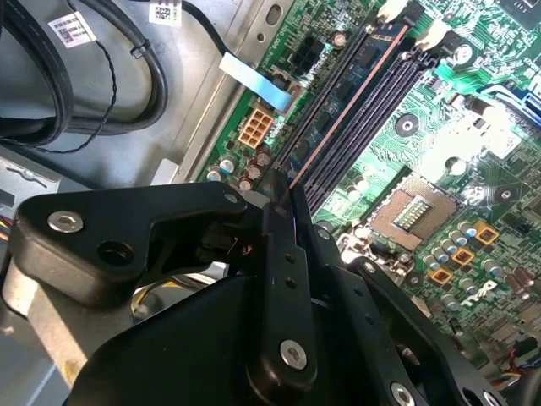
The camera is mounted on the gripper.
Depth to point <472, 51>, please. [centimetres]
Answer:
Point <472, 51> sits about 15 centimetres away.
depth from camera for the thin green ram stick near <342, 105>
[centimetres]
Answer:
That's 16 centimetres.
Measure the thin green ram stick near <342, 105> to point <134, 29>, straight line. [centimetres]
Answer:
Straight line: 10 centimetres.
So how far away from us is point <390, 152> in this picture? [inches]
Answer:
Around 7 inches.
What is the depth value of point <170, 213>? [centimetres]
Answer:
The depth is 9 centimetres.
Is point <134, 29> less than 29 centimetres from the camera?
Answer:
yes
